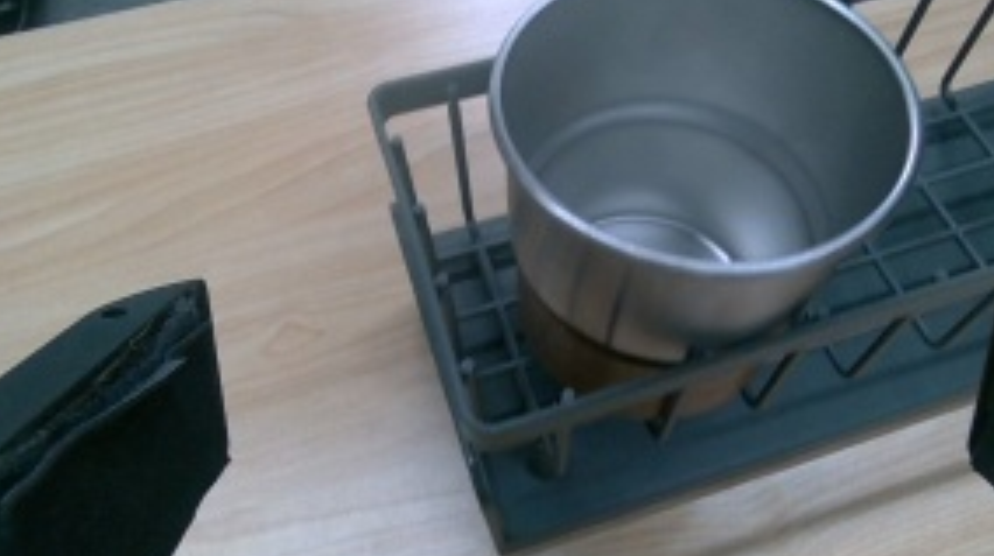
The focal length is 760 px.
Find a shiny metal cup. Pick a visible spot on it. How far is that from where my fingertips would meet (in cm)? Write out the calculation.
Where the fingertips would meet: at (586, 307), depth ≈ 11.2 cm
Shiny metal cup: at (701, 96), depth ≈ 18.5 cm
Ahead = object depth − fingertip depth = 18.5 − 11.2 = 7.3 cm
Right of the fingertips ≈ 3.5 cm
Down from the fingertips ≈ -5.0 cm
Straight-line distance = √(ahead² + right² + down²) = √(7.3² + 3.5² + (-5.0)²) = 9.5 cm
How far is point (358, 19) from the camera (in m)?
0.340
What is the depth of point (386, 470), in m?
0.239
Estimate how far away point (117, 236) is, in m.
0.287
